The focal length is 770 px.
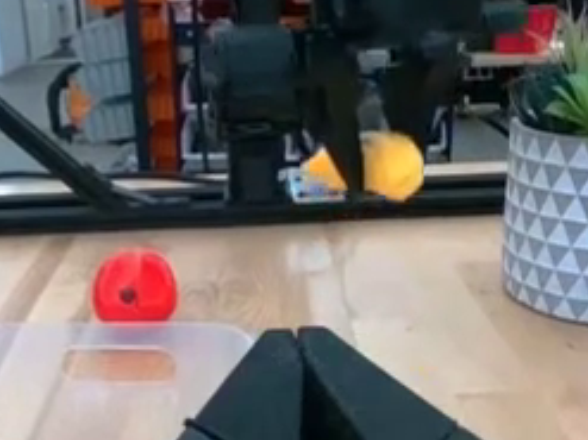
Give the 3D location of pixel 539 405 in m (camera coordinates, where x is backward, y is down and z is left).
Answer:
(-0.439, 0.103, -0.134)

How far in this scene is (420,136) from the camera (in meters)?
0.455

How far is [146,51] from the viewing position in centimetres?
260.1

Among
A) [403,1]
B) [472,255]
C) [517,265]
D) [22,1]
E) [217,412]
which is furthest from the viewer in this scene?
[22,1]

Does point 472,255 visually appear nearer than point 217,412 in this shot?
No

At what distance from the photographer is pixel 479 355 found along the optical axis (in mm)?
496

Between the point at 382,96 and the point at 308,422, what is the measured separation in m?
0.395

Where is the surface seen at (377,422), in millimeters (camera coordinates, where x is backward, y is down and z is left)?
(-75, 19, -8)

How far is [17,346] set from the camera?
0.514m

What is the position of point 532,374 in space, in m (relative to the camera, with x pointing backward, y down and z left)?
(-0.473, 0.092, -0.140)

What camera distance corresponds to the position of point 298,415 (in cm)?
7.7

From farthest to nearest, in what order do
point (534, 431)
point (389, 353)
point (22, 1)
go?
point (22, 1) → point (389, 353) → point (534, 431)

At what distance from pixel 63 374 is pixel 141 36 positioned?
7.380 feet

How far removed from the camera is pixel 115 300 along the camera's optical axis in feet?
1.667

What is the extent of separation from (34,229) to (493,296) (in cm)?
43.1

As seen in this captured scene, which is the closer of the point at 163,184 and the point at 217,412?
the point at 217,412

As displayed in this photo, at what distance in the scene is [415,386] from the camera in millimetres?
459

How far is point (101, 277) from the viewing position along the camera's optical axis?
0.524 metres

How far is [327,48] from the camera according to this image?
41.4 centimetres

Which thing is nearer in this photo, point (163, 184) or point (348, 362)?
point (348, 362)

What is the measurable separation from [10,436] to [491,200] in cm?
49.9

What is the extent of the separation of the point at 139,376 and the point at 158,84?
7.361 ft

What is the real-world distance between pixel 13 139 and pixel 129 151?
2158 millimetres
